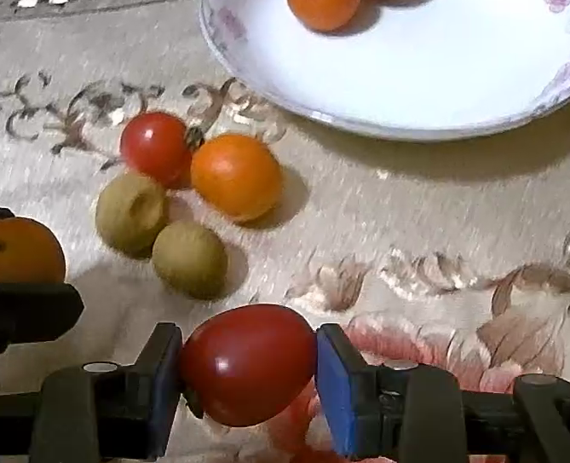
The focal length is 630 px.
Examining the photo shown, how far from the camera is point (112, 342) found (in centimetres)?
20.7

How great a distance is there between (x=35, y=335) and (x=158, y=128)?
4.10 inches

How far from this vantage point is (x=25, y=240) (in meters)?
0.17

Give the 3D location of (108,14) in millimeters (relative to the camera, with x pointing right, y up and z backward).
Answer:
(-94, 115, -313)

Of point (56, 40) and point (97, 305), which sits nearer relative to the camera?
point (97, 305)

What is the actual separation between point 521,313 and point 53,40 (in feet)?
0.85

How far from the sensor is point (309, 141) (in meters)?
0.26

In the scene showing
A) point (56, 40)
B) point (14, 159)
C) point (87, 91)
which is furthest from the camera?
point (56, 40)

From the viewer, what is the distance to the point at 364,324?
0.678 ft

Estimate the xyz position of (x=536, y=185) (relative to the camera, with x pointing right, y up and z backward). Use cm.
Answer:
(9.9, 1.7, -23.4)

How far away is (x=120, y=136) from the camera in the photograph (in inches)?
10.33

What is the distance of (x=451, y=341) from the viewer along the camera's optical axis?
0.20 metres

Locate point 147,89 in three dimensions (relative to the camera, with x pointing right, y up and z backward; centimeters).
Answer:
(-6.2, 6.5, -27.8)

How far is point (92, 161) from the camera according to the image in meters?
0.26

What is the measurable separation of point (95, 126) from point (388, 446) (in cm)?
21.1

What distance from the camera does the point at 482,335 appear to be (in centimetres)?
20.0

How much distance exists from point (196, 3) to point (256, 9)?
0.151 feet

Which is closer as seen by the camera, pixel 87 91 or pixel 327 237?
pixel 327 237

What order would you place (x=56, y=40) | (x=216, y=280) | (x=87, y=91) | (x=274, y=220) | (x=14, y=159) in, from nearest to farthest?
1. (x=216, y=280)
2. (x=274, y=220)
3. (x=14, y=159)
4. (x=87, y=91)
5. (x=56, y=40)

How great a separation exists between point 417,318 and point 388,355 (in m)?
0.02

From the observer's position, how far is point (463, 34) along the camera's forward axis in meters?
0.28

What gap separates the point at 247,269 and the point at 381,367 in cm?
11.7
